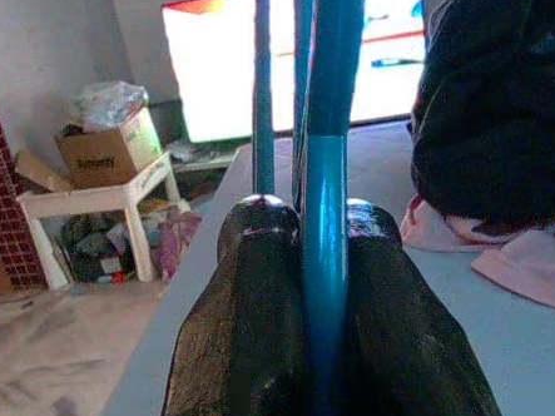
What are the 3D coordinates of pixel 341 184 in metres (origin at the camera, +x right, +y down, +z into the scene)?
(0.009, -0.003, 0.071)

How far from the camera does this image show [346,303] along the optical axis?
2.66 inches

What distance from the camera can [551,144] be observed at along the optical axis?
31.8 cm

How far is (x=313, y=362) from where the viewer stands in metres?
0.065

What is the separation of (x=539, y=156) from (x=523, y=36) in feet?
0.291

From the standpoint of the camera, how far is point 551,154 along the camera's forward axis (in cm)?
31.8

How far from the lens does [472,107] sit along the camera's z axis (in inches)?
13.94

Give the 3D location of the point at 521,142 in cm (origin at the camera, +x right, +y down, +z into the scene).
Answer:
(15.7, -4.3, 32.6)

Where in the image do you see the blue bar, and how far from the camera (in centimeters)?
[322, 142], 7.1 centimeters

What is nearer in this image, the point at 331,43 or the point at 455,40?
the point at 331,43

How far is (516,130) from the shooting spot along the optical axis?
0.329 meters

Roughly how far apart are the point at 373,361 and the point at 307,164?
0.028 meters

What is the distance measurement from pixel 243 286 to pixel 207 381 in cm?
1.4

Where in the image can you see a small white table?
[100,206]

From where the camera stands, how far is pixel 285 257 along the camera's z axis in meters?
0.073

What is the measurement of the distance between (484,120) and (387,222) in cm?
29.8

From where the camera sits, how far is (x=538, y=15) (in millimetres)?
357

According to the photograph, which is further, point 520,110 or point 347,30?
point 520,110

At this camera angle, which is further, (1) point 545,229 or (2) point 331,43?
(1) point 545,229
